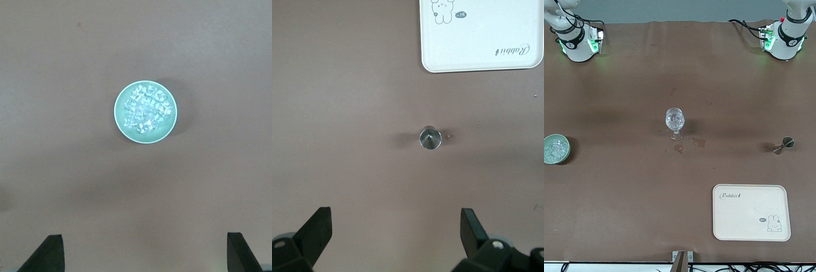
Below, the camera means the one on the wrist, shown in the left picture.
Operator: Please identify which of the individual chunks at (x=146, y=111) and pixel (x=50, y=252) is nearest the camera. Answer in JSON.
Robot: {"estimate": "pixel (x=50, y=252)"}
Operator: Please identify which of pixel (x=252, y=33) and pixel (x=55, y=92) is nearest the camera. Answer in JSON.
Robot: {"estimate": "pixel (x=252, y=33)"}
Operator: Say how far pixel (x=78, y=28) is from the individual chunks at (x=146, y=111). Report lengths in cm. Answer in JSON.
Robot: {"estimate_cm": 23.8}
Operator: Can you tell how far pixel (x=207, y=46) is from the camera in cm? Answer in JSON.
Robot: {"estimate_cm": 59.0}
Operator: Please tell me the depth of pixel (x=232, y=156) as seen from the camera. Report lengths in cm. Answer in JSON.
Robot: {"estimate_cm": 62.9}
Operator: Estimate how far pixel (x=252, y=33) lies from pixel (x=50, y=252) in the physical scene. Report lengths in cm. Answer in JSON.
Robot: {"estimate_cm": 58.9}
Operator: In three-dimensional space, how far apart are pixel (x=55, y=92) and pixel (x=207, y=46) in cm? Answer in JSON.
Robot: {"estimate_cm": 36.1}
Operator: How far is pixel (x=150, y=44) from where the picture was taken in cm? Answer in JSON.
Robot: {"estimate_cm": 60.9}
